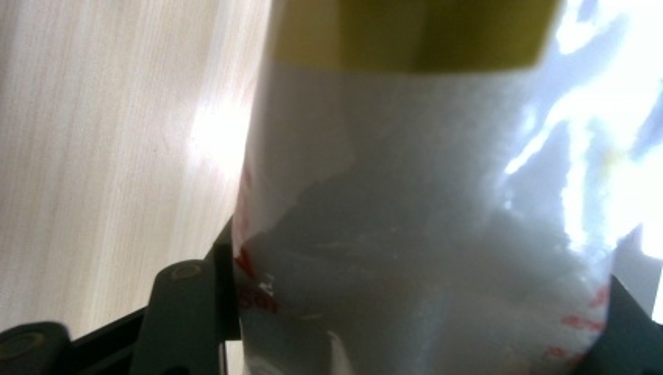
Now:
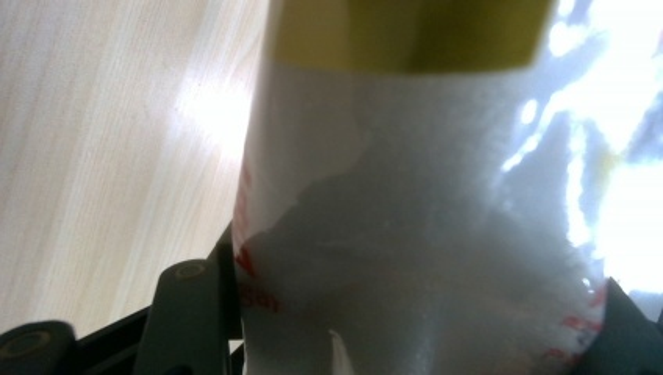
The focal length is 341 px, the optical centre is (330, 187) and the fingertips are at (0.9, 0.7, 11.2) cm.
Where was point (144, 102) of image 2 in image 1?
[163, 135]
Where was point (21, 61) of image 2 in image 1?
[52, 112]
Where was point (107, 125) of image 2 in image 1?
[131, 161]
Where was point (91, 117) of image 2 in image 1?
[117, 156]
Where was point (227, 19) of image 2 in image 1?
[232, 48]
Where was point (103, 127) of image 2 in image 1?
[129, 163]
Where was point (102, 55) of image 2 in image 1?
[122, 96]
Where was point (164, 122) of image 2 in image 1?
[184, 152]
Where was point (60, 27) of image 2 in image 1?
[83, 76]
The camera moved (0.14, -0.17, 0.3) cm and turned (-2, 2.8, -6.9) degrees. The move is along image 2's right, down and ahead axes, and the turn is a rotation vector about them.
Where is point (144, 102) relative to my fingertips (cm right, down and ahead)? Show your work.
In image 1: (163, 135)
Lens distortion: small
With the camera's turn undone = (163, 135) rotated by (2, -2.8, 6.9) degrees = (149, 100)
Disparity in x = 149 - 144 = 5 px, too small to triangulate
Depth by eye ≈ 18.8 cm
Right of the camera = (x - centre x) × depth / focal length = (144 - 330) × 18.8 / 341 = -10.3 cm
Down from the camera = (y - centre y) × depth / focal length = (102 - 187) × 18.8 / 341 = -4.7 cm
Offset = (right, down, depth) - fingertips = (-10.3, -4.7, 18.8) - (0.9, 0.7, 11.2) = (-11.2, -5.4, 7.6) cm
Between the fingers? no
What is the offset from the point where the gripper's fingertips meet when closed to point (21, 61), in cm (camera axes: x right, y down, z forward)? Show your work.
In image 1: (52, 112)
Lens distortion: small, but the parallax is too slight for a reliable depth
Depth by eye ≈ 12.5 cm
Right of the camera = (x - centre x) × depth / focal length = (21 - 330) × 12.5 / 341 = -11.3 cm
Down from the camera = (y - centre y) × depth / focal length = (61 - 187) × 12.5 / 341 = -4.6 cm
Offset = (right, down, depth) - fingertips = (-11.3, -4.6, 12.5) - (0.9, 0.7, 11.2) = (-12.2, -5.3, 1.3) cm
Between the fingers? no
